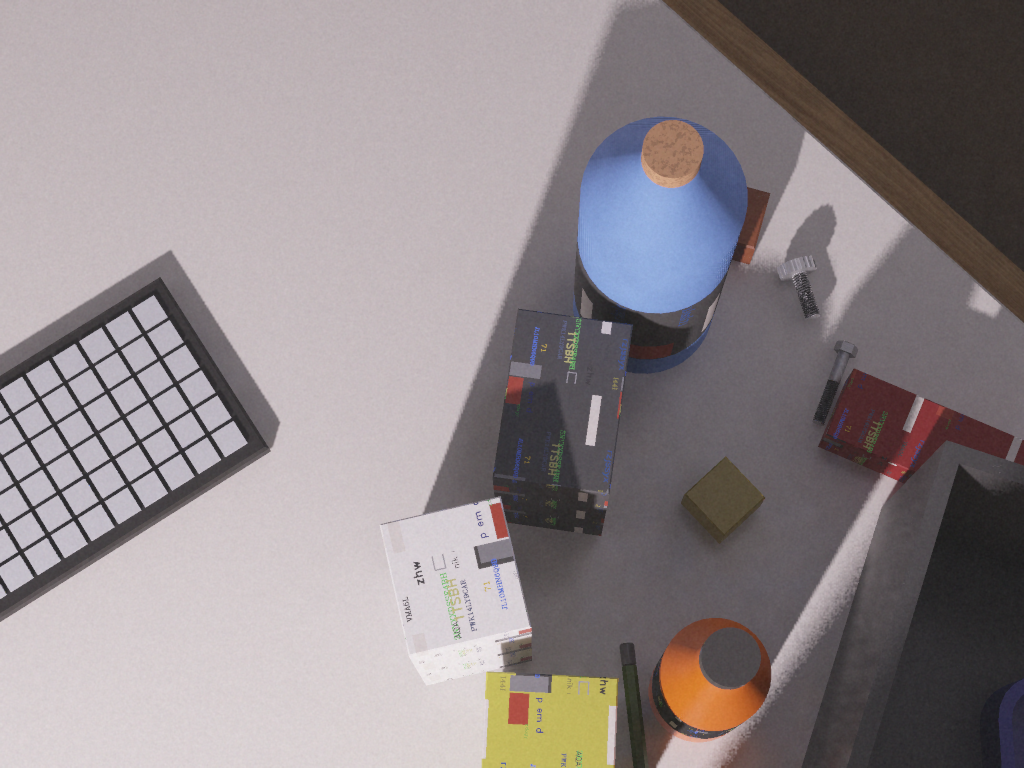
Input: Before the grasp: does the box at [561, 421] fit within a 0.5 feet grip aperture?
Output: Yes
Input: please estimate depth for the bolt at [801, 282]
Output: 4.5 feet
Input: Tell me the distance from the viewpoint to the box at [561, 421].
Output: 4.0 feet
